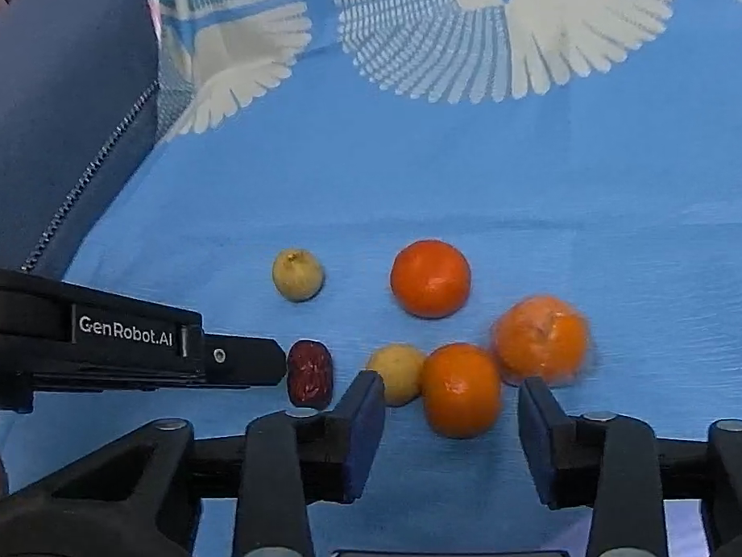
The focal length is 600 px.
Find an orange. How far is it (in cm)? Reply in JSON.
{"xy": [462, 388], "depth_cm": 22.8}
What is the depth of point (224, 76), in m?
0.510
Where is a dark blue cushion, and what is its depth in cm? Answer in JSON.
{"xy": [6, 126], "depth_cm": 32.9}
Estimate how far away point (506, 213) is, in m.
0.312
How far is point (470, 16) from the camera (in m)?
0.437
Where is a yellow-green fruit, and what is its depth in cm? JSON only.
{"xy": [298, 273], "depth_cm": 29.9}
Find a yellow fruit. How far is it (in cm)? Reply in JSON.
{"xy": [399, 374], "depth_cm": 24.9}
